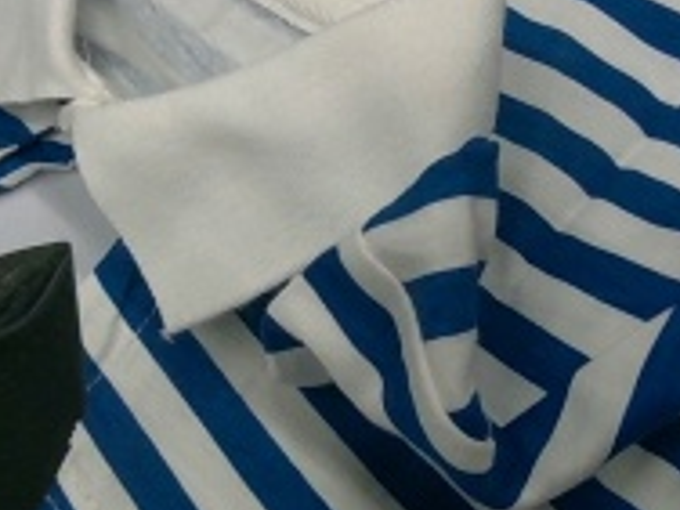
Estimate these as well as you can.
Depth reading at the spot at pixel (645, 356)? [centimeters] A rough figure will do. about 12 cm
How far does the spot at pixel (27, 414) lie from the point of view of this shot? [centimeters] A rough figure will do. about 8 cm
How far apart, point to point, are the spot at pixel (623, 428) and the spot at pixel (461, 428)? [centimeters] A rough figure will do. about 3 cm
